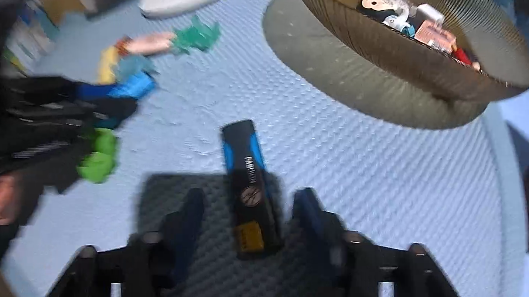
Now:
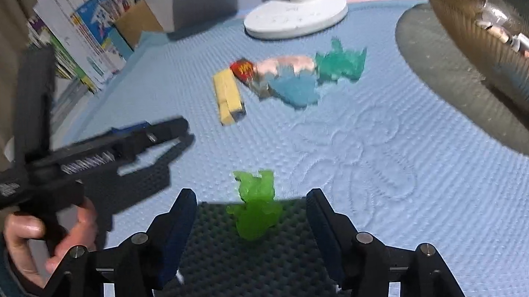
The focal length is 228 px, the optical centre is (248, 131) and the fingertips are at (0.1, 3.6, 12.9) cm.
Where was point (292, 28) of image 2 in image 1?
[174, 7]
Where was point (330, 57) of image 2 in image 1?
[186, 32]
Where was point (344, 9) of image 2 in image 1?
out of view
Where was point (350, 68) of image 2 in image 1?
[200, 41]
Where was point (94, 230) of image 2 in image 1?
[18, 189]
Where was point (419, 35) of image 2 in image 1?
[292, 4]
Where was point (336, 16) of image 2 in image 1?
out of view
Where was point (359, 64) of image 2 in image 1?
[211, 36]
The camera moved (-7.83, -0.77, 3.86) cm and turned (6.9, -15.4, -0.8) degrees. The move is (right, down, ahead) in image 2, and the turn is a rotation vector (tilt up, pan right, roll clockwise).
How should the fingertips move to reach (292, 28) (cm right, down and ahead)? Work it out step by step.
Same point in image 1: (174, 7)
Lens distortion: too large to triangulate
Depth ~ 25.5 cm
Right of the camera ~ 5.3 cm
Down from the camera ~ -12.5 cm
From the fingertips = (right, down, depth) - fingertips = (5.3, -12.5, 25.5) - (0.1, 3.6, 12.9) = (5.2, -16.1, 12.6) cm
Is that point where the fingertips would close? no
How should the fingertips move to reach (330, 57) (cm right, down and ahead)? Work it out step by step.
Same point in image 1: (186, 32)
Lens distortion: too large to triangulate
Depth ~ 19.6 cm
Right of the camera ~ 7.7 cm
Down from the camera ~ -6.9 cm
From the fingertips = (right, down, depth) - fingertips = (7.7, -6.9, 19.6) - (0.1, 3.6, 12.9) = (7.6, -10.5, 6.7) cm
Is that point where the fingertips would close? no
